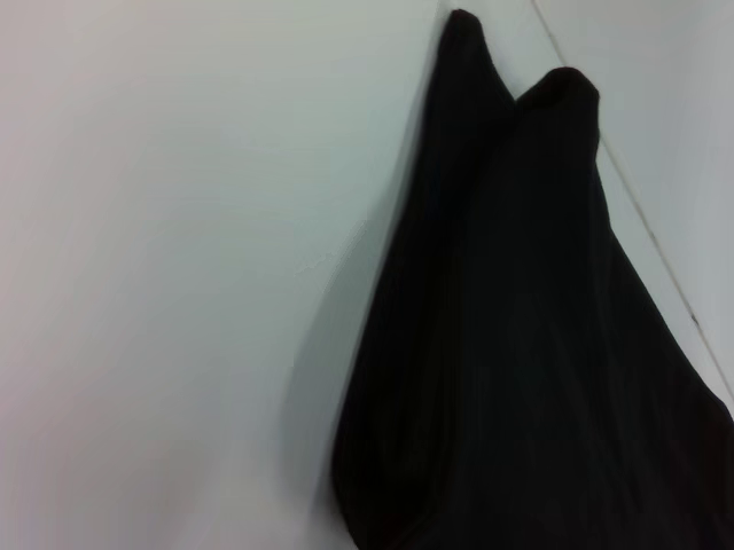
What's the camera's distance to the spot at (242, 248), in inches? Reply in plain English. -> Its depth is about 6.7 inches.
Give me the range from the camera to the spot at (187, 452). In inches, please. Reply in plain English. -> Looks like 5.9 inches.
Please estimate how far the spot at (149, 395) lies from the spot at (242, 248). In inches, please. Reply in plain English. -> I'd say 1.7 inches.
